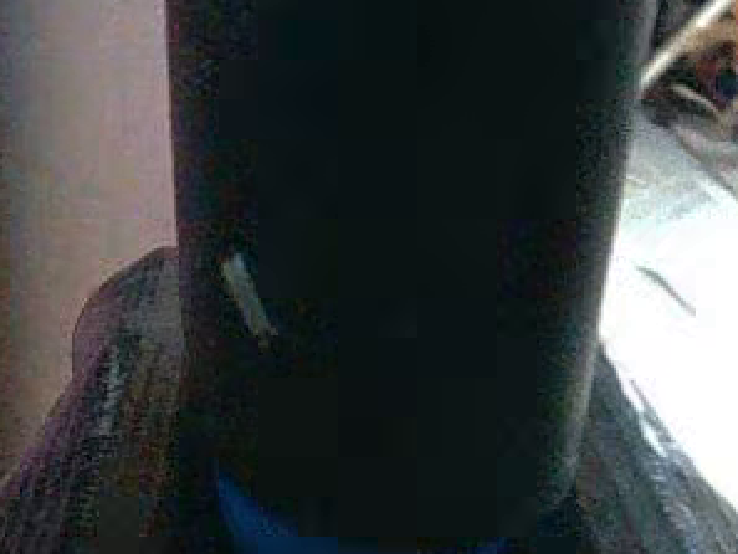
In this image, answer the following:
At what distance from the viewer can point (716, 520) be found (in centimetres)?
6.6

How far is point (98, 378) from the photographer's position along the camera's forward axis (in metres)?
0.068

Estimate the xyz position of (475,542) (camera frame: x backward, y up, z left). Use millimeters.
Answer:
(-61, -16, -6)

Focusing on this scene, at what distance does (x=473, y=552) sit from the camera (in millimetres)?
63

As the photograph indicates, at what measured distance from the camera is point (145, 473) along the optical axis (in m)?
0.061

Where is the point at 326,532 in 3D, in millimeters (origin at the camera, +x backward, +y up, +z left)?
(-60, -15, 3)

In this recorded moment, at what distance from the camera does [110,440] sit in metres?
0.063

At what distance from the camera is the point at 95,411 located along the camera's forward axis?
6.5 cm

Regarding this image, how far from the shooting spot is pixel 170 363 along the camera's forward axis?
0.070 metres

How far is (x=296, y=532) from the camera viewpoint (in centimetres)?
6.1

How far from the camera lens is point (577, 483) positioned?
6.6cm

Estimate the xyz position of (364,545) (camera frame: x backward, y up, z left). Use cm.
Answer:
(-6.0, -1.6, 0.0)
